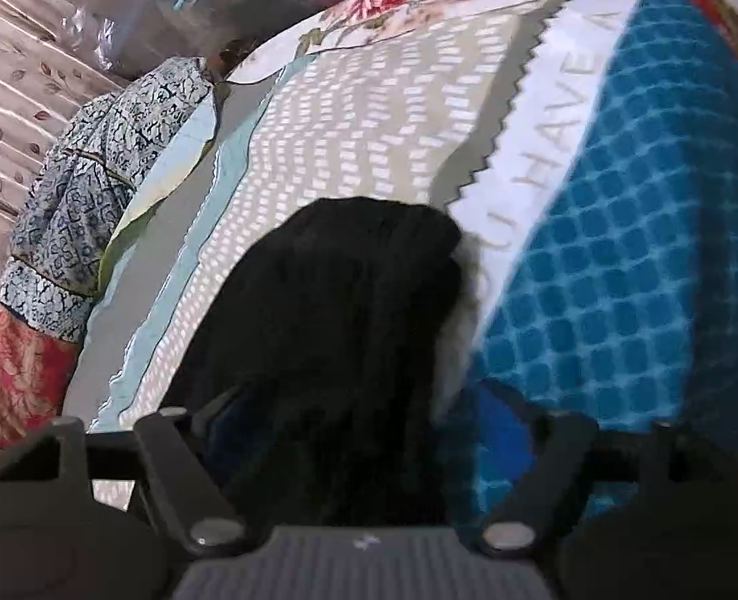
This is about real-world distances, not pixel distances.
Question: Next, the distance between the spot at [110, 360] and the spot at [41, 376].
Answer: The direct distance between the spot at [110, 360] and the spot at [41, 376] works out to 262 mm.

Question: How far is the spot at [204, 240] away from the spot at [382, 19]?
Answer: Going straight from the spot at [204, 240] to the spot at [382, 19] covers 232 mm.

Question: State how much farther from the camera the spot at [110, 360] is than the spot at [204, 240].
Answer: From the camera, the spot at [110, 360] is more distant than the spot at [204, 240] by 95 mm.

Question: Quick check: how far is the spot at [57, 220] from the spot at [195, 275]?
Answer: The spot at [195, 275] lies at a distance from the spot at [57, 220] of about 454 mm.

Question: Is the spot at [195, 275] or is the spot at [57, 220] the farther one from the camera?
Answer: Depth comparison of the spot at [195, 275] and the spot at [57, 220]: the farther is the spot at [57, 220].

Question: The spot at [41, 376] — depth?
Answer: The spot at [41, 376] lies at roughly 626 mm from the camera.

Question: What's the camera-distance offset of the spot at [382, 19] beyond the spot at [169, 455]?
Answer: The offset in depth of the spot at [382, 19] relative to the spot at [169, 455] is 275 mm.

